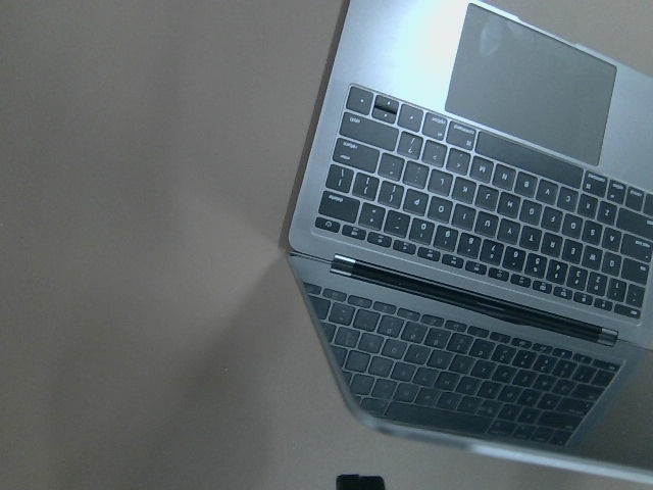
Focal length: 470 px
The spot at pixel x=291, y=237 lies at roughly 31.2 centimeters from the camera.
The camera sees the spot at pixel x=295, y=164 at a depth of 32.2 centimeters.
The camera sees the spot at pixel x=135, y=398 at a depth of 29.5 centimeters.
The 3D distance between the spot at pixel x=56, y=142 and the spot at pixel x=291, y=237 comes to 15.4 centimeters.
Of the spot at pixel x=56, y=142 and the spot at pixel x=424, y=445, the camera is farther from the spot at pixel x=424, y=445.
The distance from the spot at pixel x=424, y=445 to the spot at pixel x=280, y=155 is 22.8 centimeters.
The segment joining the spot at pixel x=135, y=398 and the spot at pixel x=295, y=164 has a length of 18.1 centimeters.
